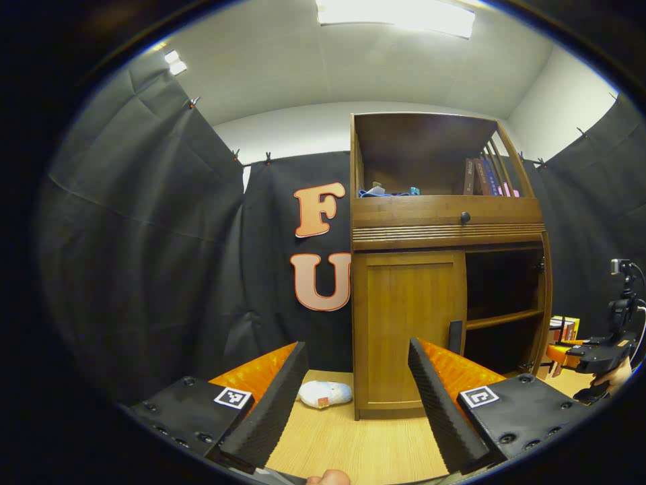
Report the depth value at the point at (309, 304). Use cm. 100.8 cm.
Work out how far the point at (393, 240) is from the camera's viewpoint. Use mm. 480 mm.
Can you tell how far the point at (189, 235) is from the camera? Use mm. 753 mm.
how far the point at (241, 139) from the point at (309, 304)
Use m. 2.230 m.
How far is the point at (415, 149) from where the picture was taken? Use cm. 80.2 cm.
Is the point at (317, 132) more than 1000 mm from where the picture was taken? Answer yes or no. Yes.
